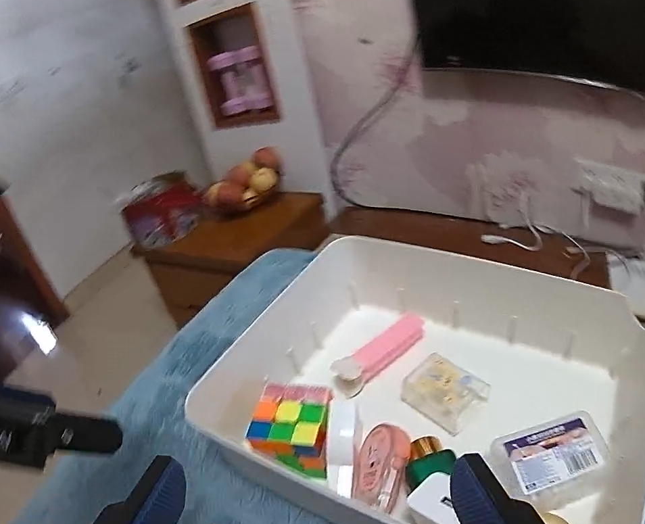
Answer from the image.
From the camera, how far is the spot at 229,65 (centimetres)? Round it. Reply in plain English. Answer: Relative to the camera, the spot at 229,65 sits at a depth of 121cm.
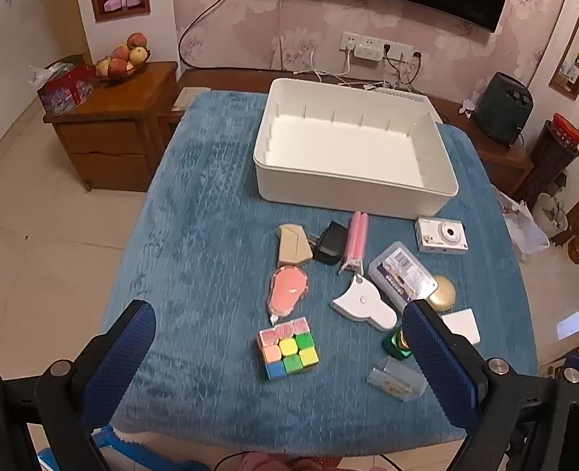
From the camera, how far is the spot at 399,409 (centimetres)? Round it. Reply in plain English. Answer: Relative to the camera, the spot at 399,409 sits at a depth of 32cm.
